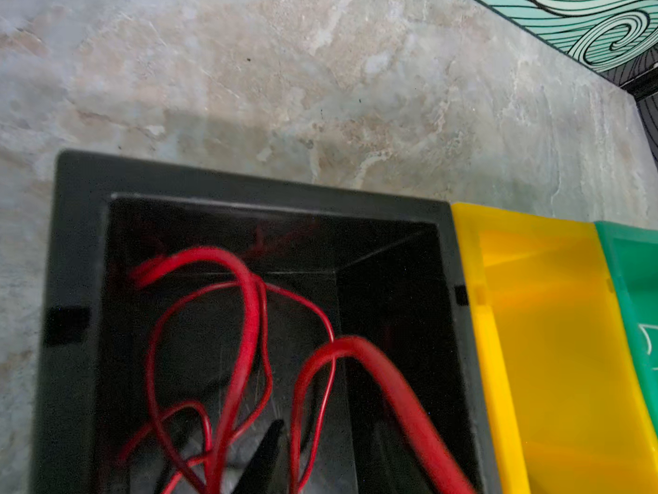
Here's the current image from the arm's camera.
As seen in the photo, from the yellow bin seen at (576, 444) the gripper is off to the left.
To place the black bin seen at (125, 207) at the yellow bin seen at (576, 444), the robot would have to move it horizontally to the right in the image.
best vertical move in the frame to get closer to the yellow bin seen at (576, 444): down
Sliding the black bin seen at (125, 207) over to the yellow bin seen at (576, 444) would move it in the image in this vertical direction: down.
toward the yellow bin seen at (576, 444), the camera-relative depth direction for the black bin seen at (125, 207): farther
